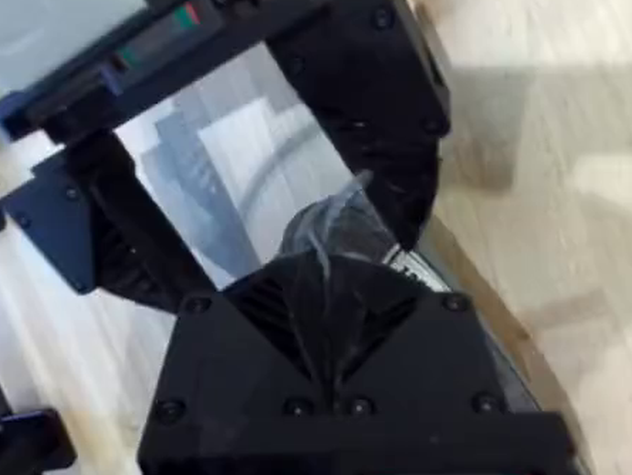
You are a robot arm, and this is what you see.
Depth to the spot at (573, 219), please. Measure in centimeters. Close to 25.0 centimeters.
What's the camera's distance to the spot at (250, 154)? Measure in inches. About 11.3 inches.
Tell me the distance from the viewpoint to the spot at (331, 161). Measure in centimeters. I'd estimate 27.5 centimeters.
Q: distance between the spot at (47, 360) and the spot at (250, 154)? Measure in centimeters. Straight line: 21.6 centimeters.
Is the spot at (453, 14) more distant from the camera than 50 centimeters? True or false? false
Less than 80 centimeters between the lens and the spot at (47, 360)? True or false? true
